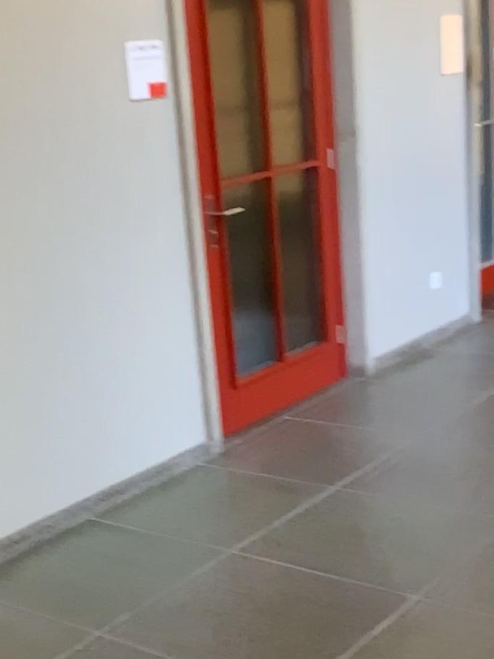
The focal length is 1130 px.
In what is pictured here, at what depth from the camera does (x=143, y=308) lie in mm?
4464

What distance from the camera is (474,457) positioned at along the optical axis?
4496 millimetres

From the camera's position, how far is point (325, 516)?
404 centimetres

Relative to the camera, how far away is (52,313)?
4.06m

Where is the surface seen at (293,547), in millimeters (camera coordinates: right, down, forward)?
(157, 737, 3795)

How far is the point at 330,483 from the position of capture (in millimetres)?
4341

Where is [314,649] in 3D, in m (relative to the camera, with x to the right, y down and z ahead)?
(0.19, 0.89, 3.12)

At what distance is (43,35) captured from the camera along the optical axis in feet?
12.9

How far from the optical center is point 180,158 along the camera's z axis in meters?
4.62

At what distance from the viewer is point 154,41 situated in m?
4.44

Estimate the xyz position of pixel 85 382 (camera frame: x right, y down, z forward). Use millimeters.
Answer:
(-607, 199, 4212)

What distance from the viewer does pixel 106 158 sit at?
4260 millimetres
